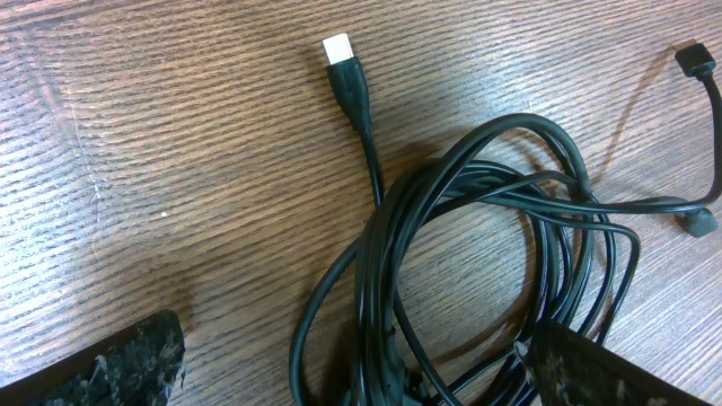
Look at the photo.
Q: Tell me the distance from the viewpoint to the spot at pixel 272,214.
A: 11cm
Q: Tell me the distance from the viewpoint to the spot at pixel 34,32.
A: 9cm
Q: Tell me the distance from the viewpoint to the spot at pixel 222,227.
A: 11cm
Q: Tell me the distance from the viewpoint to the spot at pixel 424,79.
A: 13cm
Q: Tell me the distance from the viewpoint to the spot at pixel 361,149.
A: 12cm
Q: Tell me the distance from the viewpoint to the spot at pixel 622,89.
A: 17cm
